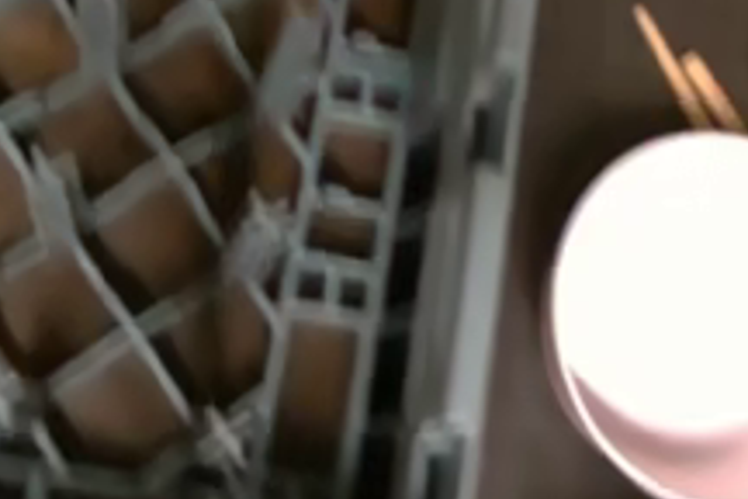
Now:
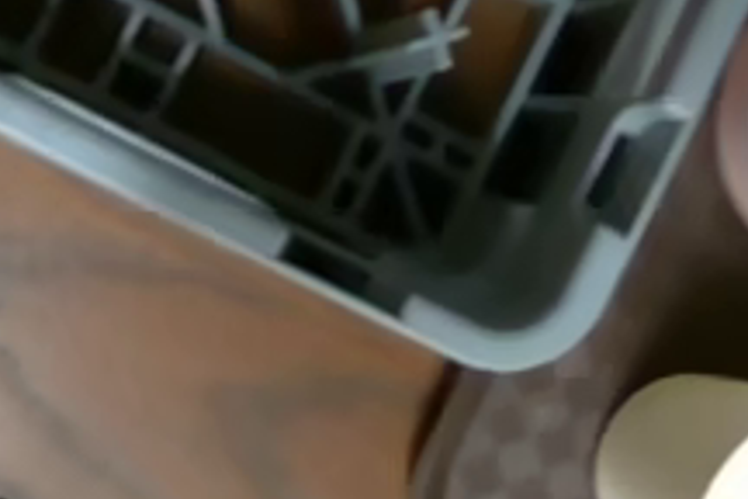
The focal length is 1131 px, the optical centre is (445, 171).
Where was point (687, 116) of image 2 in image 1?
[469, 427]
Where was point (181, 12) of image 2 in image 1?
[23, 454]
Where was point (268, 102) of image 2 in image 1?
out of view
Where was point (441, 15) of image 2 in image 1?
[261, 375]
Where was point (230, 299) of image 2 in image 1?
out of view
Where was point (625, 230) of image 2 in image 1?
out of view
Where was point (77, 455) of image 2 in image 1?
out of view
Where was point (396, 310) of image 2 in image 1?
out of view
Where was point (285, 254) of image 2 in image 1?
out of view
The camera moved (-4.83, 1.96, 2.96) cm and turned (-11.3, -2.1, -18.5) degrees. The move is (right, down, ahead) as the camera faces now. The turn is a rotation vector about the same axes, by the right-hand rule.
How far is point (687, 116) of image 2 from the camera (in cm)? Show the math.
Same point in image 1: (469, 427)
Lens distortion: small
With the camera's turn undone = (469, 427) rotated by (11.3, 2.1, 18.5) degrees = (464, 205)
Disparity in x = 464 - 687 = -223 px
Pixels from centre = 464 - 445 = 19 px
Depth = (focal length · move right - pixels from centre · move ahead) / disparity = (1131 · (-4.83) - 19 · 2.96) / (-223) = (-5462.73 - 56.24) / (-223) = -5518.97 / (-223) = 24.7 cm
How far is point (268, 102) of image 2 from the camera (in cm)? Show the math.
Same point in image 1: out of view, so can't triangulate
Depth ≈ 31.2 cm
